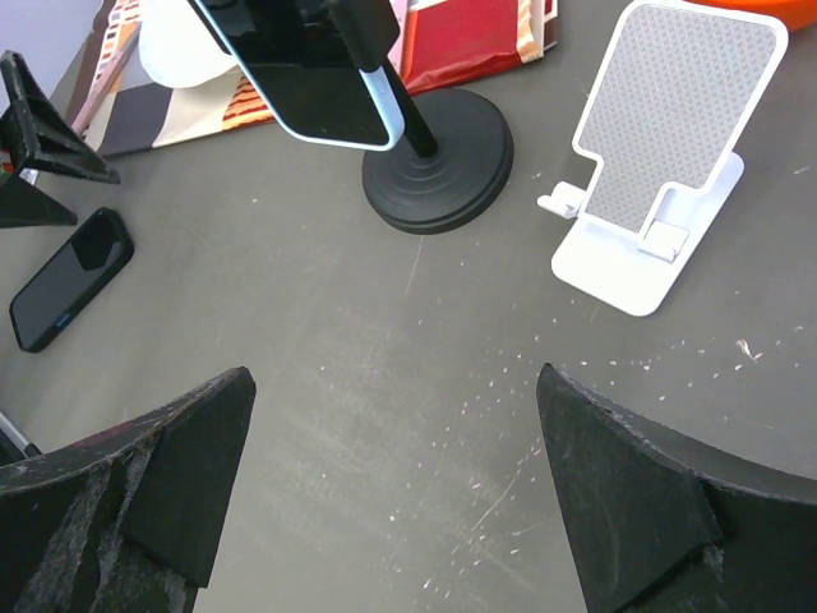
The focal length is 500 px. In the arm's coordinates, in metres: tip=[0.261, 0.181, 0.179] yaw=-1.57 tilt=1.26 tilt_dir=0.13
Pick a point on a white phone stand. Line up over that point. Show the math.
White phone stand: pixel (687, 69)
Going straight down, the gripper lands at: (506, 438)
Offset right in the image ≈ 0.106 m
Offset up in the image ≈ 0.131 m
Image right, in the arm's axes = (cos(yaw), sin(yaw)) = (cos(-1.57), sin(-1.57)) = (0.001, -1.000)
Image up, in the arm's axes = (-sin(yaw), cos(yaw)) = (1.000, 0.001)
Move = offset right × image right + offset up × image up = 0.106 × (0.001, -1.000) + 0.131 × (1.000, 0.001) = (0.131, -0.106) m
Goal = tip + move = (0.261, 0.181) + (0.131, -0.106) = (0.392, 0.075) m
Length of the move = √(0.131² + (-0.106)²) = 0.169 m
Lined up before moving (within 0.02 m)? 0.169 ≥ 0.02, so no
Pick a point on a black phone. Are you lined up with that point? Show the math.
Black phone: pixel (97, 252)
Going straight down, the gripper lands at: (506, 438)
Offset right in the image ≈ -0.376 m
Offset up in the image ≈ 0.186 m
Image right, in the arm's axes = (cos(yaw), sin(yaw)) = (cos(-1.57), sin(-1.57)) = (0.001, -1.000)
Image up, in the arm's axes = (-sin(yaw), cos(yaw)) = (1.000, 0.001)
Move = offset right × image right + offset up × image up = -0.376 × (0.001, -1.000) + 0.186 × (1.000, 0.001) = (0.186, 0.376) m
Goal = tip + move = (0.261, 0.181) + (0.186, 0.376) = (0.447, 0.557) m
Length of the move = √(0.186² + 0.376²) = 0.419 m
Lined up (within 0.02 m)? 0.419 ≥ 0.02, so no
